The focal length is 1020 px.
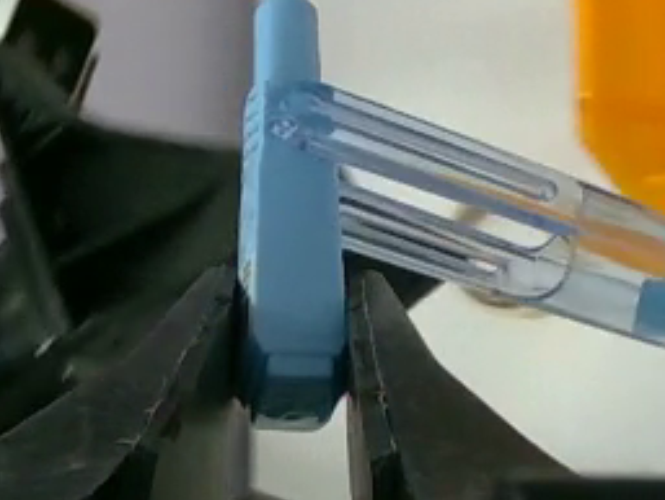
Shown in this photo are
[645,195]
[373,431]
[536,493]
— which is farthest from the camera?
[645,195]

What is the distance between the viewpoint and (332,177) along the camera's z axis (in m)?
0.142

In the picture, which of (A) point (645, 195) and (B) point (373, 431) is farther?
(A) point (645, 195)

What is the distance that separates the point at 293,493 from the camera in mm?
74

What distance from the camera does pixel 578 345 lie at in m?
0.609

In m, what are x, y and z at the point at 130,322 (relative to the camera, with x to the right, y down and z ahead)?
(-0.051, 0.018, 0.261)

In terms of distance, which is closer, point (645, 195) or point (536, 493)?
point (536, 493)

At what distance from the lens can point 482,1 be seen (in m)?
0.671

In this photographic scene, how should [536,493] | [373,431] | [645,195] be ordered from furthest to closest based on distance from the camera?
[645,195] > [373,431] > [536,493]

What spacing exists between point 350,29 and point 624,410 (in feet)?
1.186

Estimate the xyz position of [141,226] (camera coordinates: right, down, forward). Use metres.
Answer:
(-0.050, -0.006, 0.268)

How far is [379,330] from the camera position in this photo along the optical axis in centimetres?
11.8

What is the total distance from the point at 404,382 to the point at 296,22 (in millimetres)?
74

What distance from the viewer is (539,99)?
631 millimetres

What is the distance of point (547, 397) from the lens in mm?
628

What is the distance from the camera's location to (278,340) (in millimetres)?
125

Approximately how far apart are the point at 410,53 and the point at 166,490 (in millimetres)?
674

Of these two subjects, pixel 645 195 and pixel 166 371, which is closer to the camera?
pixel 166 371

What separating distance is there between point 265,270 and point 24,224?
0.519ft

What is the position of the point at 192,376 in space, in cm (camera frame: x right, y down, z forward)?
(-1.4, 1.3, 10.5)

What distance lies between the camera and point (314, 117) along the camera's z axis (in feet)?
0.475
